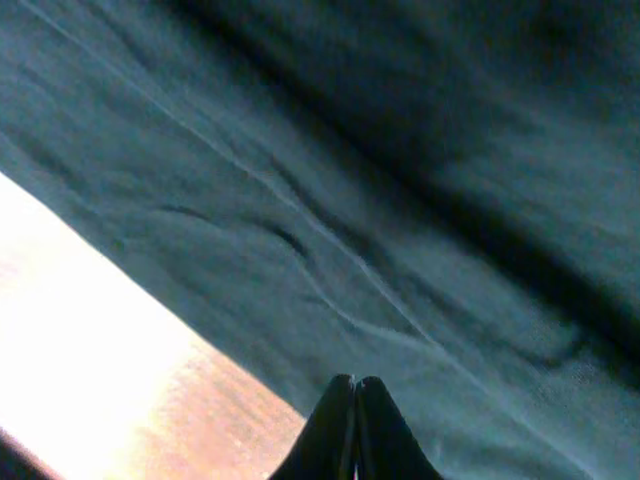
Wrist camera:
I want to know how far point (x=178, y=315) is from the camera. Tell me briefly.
About 0.185m from the camera.
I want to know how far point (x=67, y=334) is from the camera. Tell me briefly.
About 0.234m from the camera.
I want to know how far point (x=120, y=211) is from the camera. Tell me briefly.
About 0.177m from the camera.
